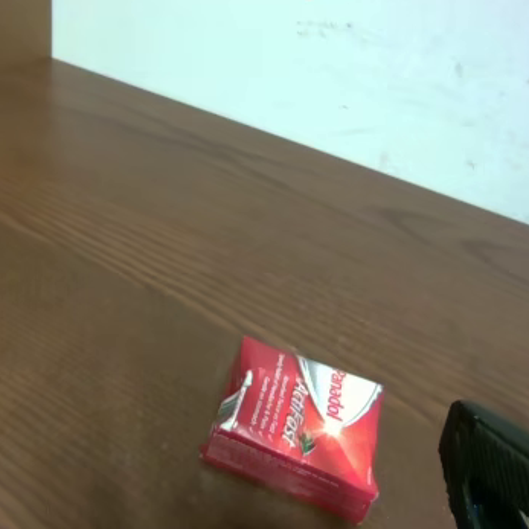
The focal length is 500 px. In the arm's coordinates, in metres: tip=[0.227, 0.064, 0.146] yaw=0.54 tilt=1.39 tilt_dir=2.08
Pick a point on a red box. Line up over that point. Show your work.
Red box: pixel (294, 429)
Spot straight below the gripper: below the picture
Offset right in the picture ≈ 0.073 m
Offset up in the picture ≈ 0.091 m
Picture right, in the arm's axes = (cos(yaw), sin(yaw)) = (cos(0.54), sin(0.54)) = (0.858, 0.514)
Picture up, in the arm's axes = (-sin(yaw), cos(yaw)) = (-0.514, 0.858)
Move = offset right × picture right + offset up × picture up = 0.073 × (0.858, 0.514) + 0.091 × (-0.514, 0.858) = (0.016, 0.116) m
Target = tip + move = (0.227, 0.064) + (0.016, 0.116) = (0.243, 0.180) m
Distance to move = √(0.016² + 0.116²) = 0.117 m
Lined up before the move (within 0.02 m)? 0.117 ≥ 0.02, so no
